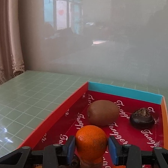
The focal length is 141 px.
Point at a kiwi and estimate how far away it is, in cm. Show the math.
Location: (103, 112)
Endpoints: (86, 113), (119, 113)
Size in the image = 119 − 86 = 33 px
Actual size ≈ 5.9 cm
Distance from the camera = focal length × actual size / size in the image = 141 × 5.9 / 33 = 25.2 cm
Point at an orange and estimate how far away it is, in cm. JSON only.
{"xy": [91, 141], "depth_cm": 13.0}
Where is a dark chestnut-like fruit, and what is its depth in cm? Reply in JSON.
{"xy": [141, 117], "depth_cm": 24.5}
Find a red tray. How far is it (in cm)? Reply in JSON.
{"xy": [53, 120], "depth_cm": 20.3}
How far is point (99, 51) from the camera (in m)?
0.464
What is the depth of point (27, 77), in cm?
49.2
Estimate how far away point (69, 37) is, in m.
0.478
